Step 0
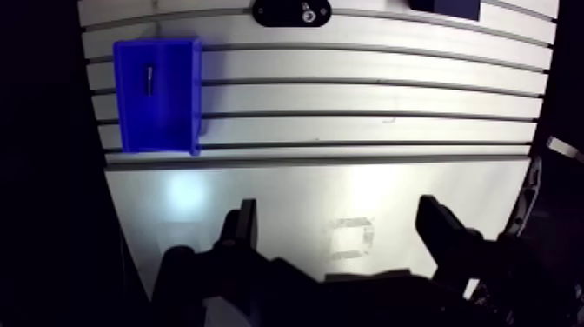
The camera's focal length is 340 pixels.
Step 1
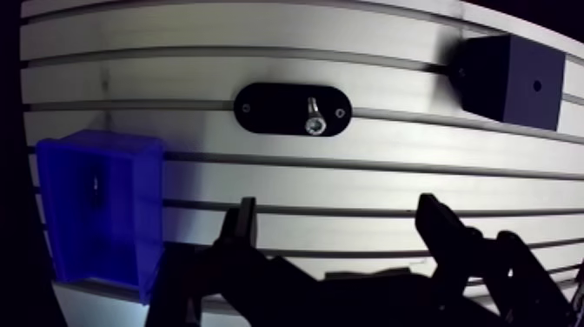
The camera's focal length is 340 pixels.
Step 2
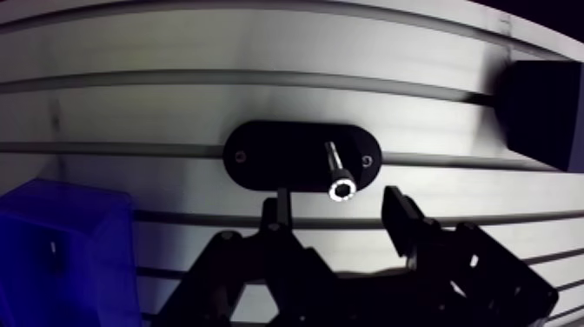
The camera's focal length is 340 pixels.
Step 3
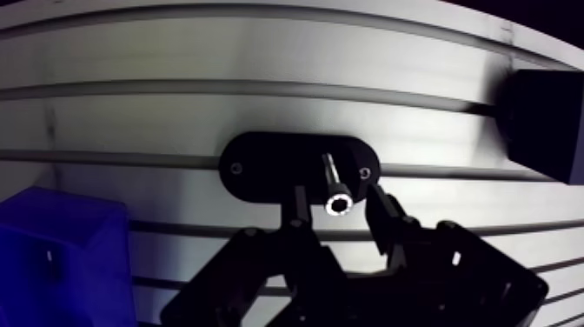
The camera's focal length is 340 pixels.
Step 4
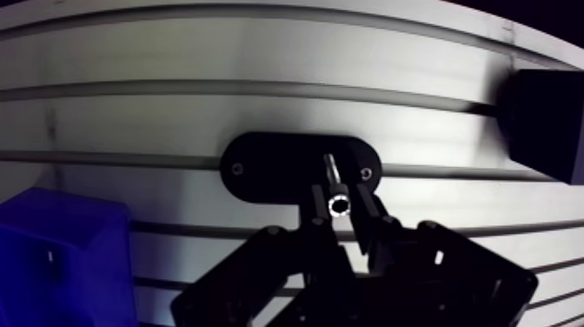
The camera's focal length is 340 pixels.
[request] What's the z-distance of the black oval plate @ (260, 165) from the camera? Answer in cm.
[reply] I'd say 20.8 centimeters.
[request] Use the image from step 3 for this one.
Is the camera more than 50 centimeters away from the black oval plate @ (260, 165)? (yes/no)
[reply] No
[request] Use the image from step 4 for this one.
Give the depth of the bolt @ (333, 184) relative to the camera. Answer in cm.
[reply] Estimated at 17.8 centimeters.
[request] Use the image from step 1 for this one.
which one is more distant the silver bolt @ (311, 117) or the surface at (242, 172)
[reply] the surface at (242, 172)
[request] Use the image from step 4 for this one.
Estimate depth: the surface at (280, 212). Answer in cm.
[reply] Around 22.8 centimeters.
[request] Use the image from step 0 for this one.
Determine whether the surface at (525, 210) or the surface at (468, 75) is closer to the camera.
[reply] That's the surface at (468, 75).
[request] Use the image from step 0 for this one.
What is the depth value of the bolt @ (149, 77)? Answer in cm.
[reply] I'd say 43.1 centimeters.
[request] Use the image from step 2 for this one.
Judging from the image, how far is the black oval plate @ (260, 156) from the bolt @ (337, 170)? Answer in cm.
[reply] Straight line: 5.5 centimeters.
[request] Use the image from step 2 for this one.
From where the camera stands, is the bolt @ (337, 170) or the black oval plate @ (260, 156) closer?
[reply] The nearer one is the bolt.
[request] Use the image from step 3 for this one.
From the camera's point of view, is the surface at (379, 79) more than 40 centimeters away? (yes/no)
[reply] No
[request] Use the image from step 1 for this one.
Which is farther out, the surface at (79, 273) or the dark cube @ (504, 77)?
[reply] The surface at (79, 273) is the more distant one.
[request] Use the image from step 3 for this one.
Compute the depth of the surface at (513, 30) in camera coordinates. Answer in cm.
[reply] It's about 19.8 centimeters away.
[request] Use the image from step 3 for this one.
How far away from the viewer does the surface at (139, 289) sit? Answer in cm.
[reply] About 24.3 centimeters from the camera.
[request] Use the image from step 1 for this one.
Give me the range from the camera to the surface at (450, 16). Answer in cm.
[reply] Looks like 26.9 centimeters.
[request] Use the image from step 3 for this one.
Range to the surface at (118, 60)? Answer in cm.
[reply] Maybe 19.7 centimeters.
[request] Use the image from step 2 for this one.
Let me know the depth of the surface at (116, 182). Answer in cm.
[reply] I'd estimate 22.4 centimeters.
